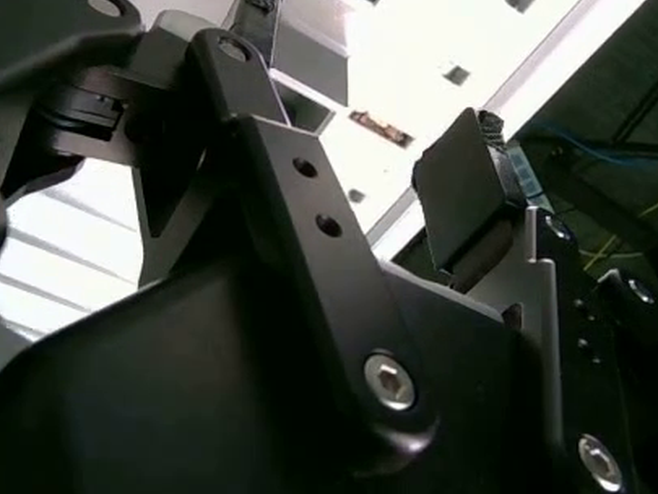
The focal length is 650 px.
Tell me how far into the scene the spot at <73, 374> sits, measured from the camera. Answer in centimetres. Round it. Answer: It's roughly 6cm from the lens.
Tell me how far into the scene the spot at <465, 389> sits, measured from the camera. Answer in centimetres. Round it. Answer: It's roughly 9cm from the lens.
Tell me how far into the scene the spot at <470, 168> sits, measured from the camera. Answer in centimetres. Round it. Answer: It's roughly 15cm from the lens.
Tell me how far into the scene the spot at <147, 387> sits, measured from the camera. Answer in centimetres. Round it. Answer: It's roughly 6cm from the lens.
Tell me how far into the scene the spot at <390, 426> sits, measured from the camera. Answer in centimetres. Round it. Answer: It's roughly 7cm from the lens.
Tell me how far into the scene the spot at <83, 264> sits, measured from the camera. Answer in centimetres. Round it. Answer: It's roughly 37cm from the lens.
